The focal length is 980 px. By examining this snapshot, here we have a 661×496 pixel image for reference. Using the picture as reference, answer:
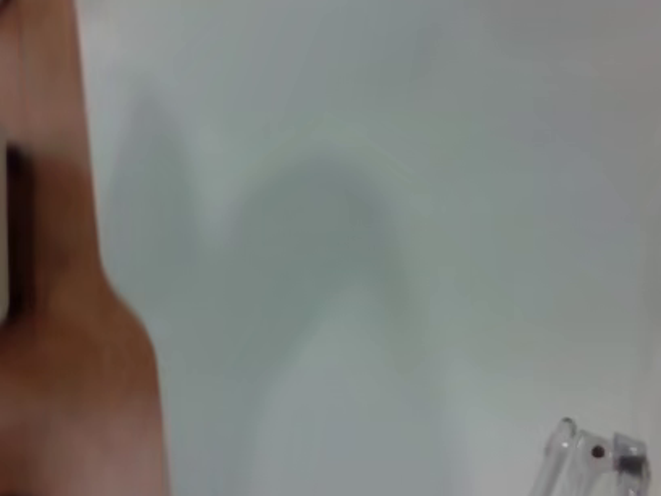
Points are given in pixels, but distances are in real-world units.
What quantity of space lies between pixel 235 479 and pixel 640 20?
9.19 inches

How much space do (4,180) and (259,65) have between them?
3.411ft

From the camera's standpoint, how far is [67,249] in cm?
134.9

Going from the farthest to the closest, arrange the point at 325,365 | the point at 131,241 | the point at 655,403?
1. the point at 131,241
2. the point at 325,365
3. the point at 655,403

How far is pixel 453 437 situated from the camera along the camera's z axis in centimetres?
34.4

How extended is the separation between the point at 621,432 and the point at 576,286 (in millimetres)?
54

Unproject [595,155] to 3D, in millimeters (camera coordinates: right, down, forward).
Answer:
(97, -34, 362)

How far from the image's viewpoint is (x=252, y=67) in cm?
45.3

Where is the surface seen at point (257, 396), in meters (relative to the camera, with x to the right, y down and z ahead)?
(-0.029, 0.059, 0.386)

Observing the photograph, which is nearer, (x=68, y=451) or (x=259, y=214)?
(x=259, y=214)

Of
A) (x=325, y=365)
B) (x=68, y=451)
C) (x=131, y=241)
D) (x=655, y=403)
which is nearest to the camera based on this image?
(x=655, y=403)

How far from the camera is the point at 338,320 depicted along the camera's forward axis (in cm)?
38.3

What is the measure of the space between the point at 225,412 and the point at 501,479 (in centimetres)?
11.7

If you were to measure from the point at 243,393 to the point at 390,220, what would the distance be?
0.298 feet

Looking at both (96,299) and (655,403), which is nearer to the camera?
(655,403)

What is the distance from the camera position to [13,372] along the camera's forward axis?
1.306 m

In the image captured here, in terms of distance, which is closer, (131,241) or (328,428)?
(328,428)

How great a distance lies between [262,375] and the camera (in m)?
0.389

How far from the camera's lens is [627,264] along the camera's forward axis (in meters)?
0.341

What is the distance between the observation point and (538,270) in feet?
1.164

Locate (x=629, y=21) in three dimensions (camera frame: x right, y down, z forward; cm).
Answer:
(11.3, -8.5, 37.7)

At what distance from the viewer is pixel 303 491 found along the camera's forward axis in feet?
1.188

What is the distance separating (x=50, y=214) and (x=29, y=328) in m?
0.172
